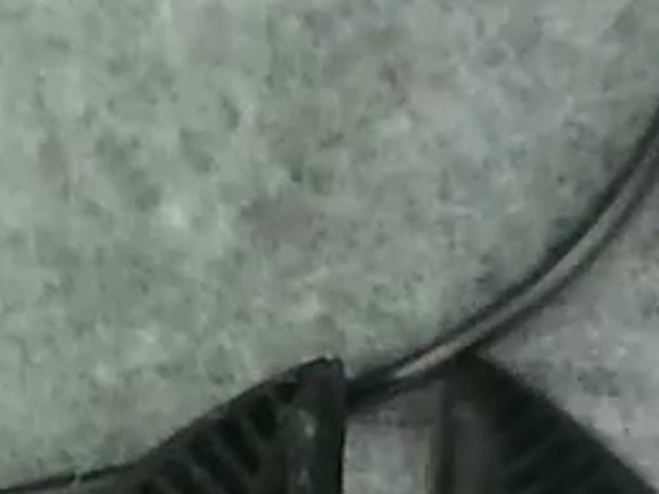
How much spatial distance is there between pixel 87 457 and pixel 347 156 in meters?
0.044

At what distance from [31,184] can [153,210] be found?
0.012 metres

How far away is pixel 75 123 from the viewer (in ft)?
0.365

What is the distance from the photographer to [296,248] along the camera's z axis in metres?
0.115

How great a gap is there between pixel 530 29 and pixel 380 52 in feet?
0.047

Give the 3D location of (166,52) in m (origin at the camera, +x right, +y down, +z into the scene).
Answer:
(-0.015, -0.018, 0.108)

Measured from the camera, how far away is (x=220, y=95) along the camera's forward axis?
0.359 ft

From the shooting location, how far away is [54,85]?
0.361ft

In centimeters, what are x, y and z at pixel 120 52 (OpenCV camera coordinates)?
(-1.9, -1.8, 10.8)

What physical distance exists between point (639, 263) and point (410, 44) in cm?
3.2

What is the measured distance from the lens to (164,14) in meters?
0.106

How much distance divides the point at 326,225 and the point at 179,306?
1.8cm

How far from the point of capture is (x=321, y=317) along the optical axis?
11.8cm

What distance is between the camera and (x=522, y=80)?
0.107 metres

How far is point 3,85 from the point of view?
11.0cm

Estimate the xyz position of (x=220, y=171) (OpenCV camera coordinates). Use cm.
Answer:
(-1.1, -0.7, 11.3)

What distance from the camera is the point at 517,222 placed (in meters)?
0.113

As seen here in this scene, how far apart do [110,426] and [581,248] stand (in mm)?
53
